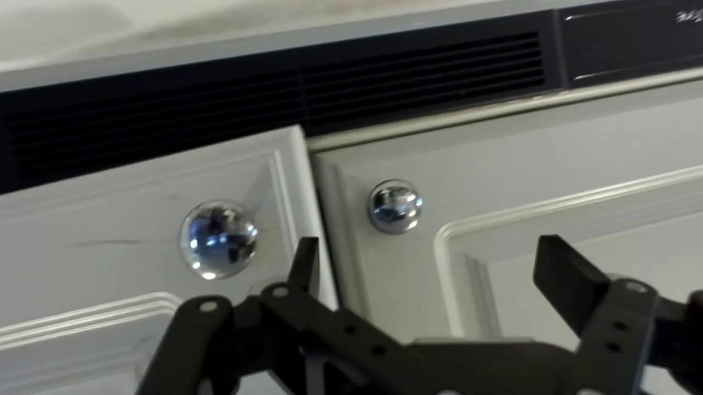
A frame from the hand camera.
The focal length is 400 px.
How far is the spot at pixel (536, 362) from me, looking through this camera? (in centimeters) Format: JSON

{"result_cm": 8.9}

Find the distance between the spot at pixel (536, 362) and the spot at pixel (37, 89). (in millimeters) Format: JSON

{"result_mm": 251}

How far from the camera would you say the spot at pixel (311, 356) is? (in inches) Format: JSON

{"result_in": 3.7}

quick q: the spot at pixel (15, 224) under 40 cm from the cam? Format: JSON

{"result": true}

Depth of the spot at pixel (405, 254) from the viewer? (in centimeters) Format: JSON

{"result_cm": 23.9}

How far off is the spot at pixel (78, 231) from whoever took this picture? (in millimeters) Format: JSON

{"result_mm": 207}

